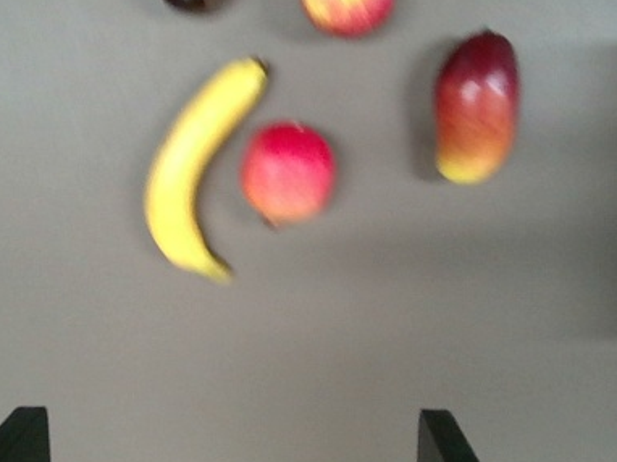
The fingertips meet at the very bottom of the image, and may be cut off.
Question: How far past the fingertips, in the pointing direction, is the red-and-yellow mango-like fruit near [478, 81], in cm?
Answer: 32.9 cm.

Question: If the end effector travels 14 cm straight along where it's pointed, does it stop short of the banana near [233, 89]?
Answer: Yes.

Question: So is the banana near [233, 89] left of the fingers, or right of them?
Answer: Left.

